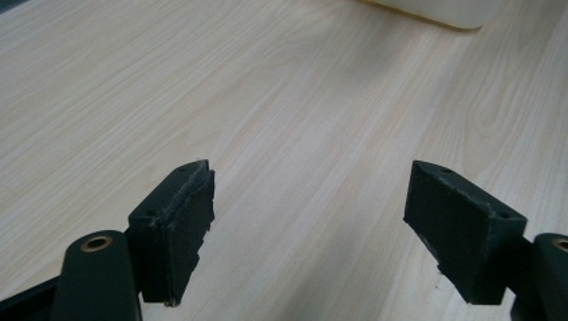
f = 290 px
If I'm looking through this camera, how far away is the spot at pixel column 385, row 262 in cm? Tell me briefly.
Roughly 16.2 centimeters from the viewpoint.
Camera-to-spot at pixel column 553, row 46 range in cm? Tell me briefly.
Around 25.3 centimeters.
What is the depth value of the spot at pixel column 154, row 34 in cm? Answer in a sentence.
The depth is 30.6 centimeters.
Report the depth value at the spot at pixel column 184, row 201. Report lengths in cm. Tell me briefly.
Roughly 7.8 centimeters from the viewpoint.
